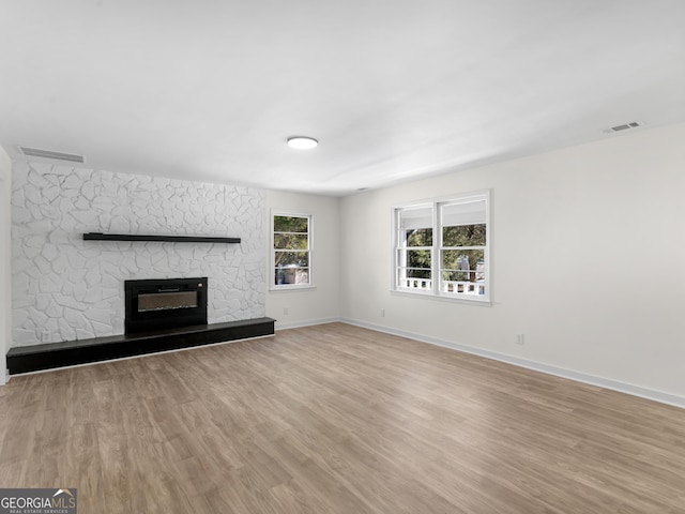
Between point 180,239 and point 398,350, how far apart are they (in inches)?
149

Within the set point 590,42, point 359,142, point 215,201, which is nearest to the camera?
point 590,42

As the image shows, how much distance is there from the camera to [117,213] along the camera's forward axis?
5.16 meters

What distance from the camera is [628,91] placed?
261 cm

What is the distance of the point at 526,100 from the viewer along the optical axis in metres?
2.75

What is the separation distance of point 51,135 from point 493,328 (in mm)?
5564

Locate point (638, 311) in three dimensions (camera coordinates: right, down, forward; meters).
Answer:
(2.97, 0.54, 3.50)

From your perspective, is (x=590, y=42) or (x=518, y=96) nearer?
(x=590, y=42)

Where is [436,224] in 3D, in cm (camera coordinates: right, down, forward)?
(148, -52, 553)

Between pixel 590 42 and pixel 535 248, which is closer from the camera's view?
pixel 590 42

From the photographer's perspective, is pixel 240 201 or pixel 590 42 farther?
pixel 240 201

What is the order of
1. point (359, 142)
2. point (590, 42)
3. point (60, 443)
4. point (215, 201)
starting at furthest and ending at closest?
1. point (215, 201)
2. point (359, 142)
3. point (60, 443)
4. point (590, 42)

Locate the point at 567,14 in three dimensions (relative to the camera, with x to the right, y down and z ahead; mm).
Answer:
(1141, -1228, 1767)

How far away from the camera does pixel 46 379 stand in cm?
397

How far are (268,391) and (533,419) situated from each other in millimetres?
2468

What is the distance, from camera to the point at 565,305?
4031mm

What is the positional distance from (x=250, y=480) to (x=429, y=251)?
440 centimetres

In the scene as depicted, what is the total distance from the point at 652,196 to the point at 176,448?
4.76m

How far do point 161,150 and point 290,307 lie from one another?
3.72 metres

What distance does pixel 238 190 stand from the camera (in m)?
6.25

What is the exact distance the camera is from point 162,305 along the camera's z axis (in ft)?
17.9

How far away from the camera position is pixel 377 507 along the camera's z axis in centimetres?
191

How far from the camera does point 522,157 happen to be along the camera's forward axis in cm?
442
